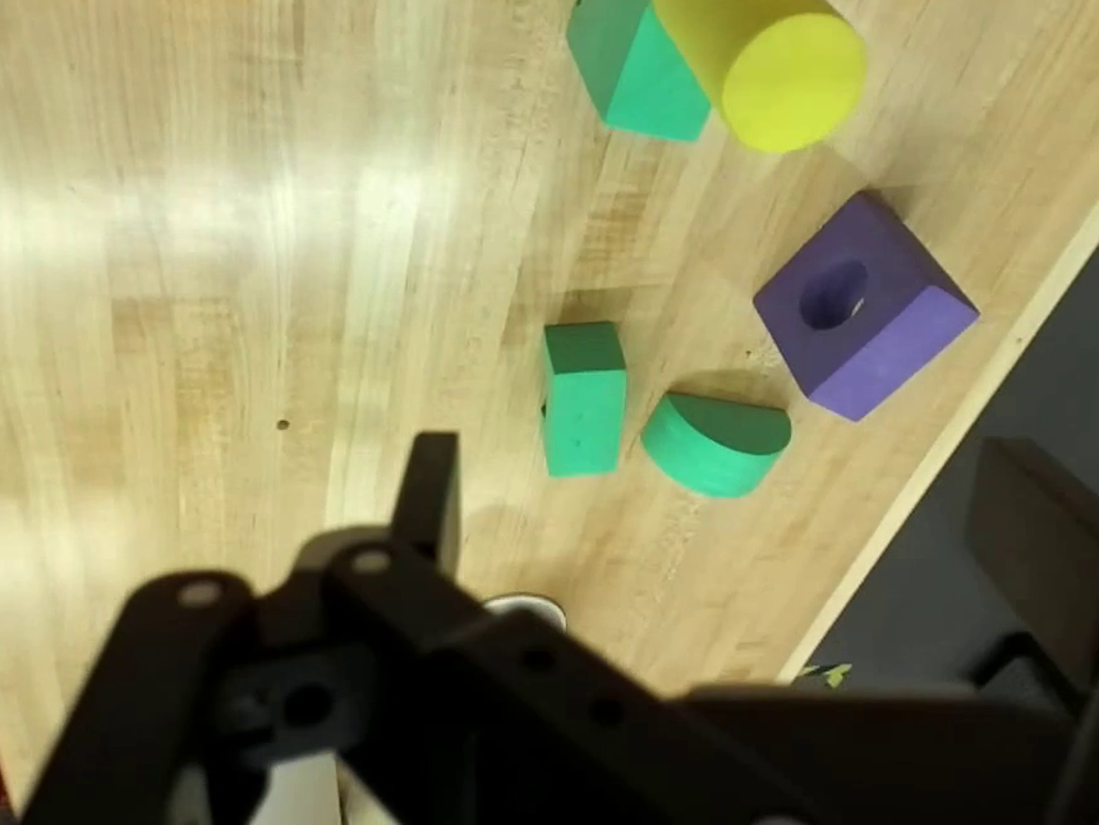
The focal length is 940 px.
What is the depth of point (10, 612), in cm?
54.7
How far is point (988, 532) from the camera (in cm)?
15.6
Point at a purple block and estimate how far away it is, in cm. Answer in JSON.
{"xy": [867, 308], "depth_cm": 41.8}
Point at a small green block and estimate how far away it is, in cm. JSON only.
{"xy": [582, 413], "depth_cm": 46.5}
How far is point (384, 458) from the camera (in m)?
0.52
